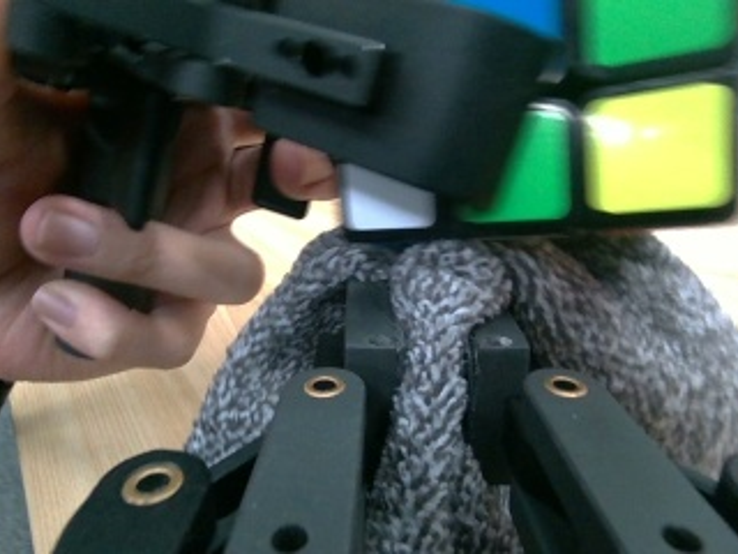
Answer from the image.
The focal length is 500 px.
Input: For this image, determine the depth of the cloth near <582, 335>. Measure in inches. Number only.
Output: 3.4
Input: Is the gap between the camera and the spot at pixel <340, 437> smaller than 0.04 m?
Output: no
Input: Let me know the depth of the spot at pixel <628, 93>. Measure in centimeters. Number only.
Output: 6.2
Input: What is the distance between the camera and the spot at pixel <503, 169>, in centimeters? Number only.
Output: 6.8
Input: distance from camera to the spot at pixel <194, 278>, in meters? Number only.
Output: 0.137
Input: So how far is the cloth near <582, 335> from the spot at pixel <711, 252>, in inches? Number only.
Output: 10.4
